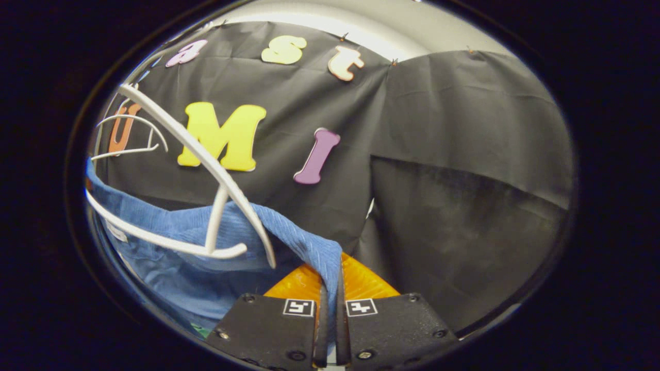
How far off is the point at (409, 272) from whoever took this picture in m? ~0.465 m.
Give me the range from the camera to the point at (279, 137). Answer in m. ~0.562 m.
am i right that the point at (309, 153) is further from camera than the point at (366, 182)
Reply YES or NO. NO.
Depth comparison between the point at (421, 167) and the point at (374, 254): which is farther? The point at (374, 254).
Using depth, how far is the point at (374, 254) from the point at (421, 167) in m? ~0.468 m.
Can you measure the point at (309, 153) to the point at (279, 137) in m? ~0.135 m.
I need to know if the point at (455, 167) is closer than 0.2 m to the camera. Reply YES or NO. NO.
